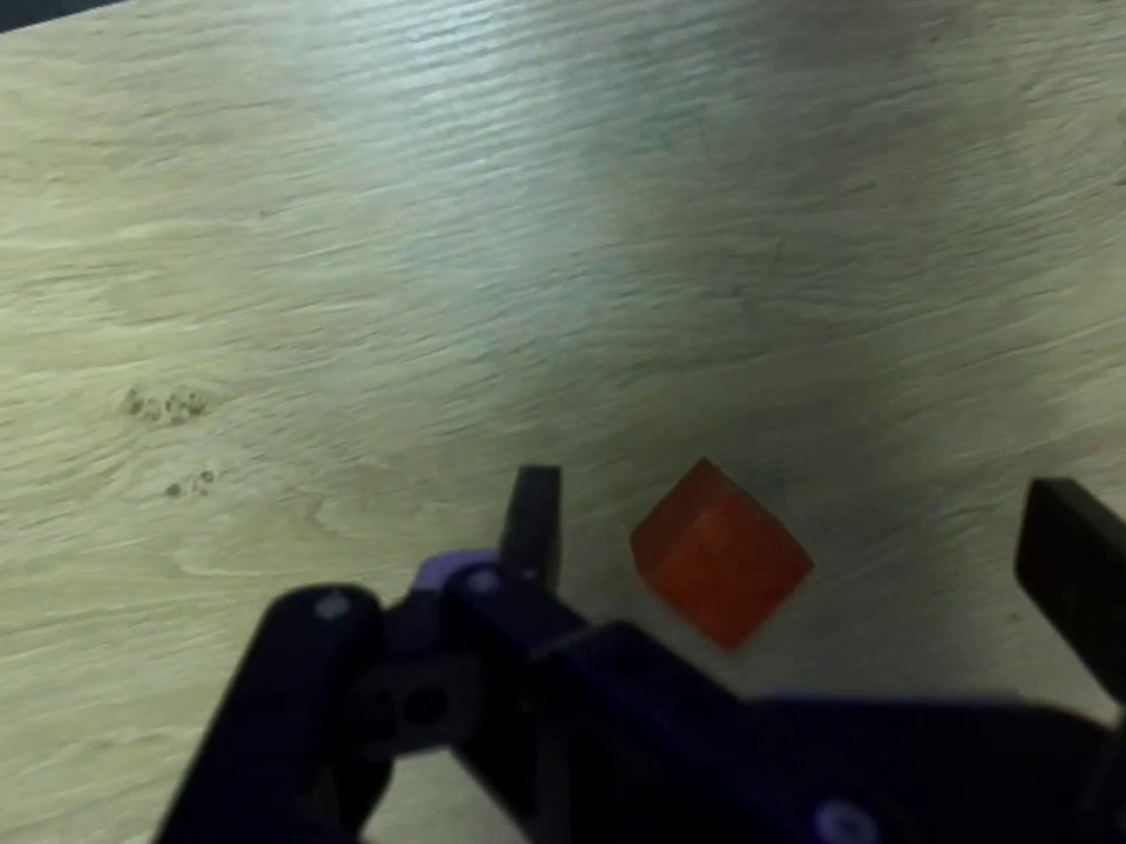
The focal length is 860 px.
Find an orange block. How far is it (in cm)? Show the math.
Position in the image: (724, 564)
Edges: (660, 503), (774, 610)
Apparent size = √((774 - 660)² + (610 - 503)²) = 156 px
Physical size ≈ 5.0 cm
Depth = focal length · physical size / apparent size = 860 · 5.0 / 156 = 27.6 cm
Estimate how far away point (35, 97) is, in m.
0.26
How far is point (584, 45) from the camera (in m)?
0.27
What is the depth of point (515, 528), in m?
0.13
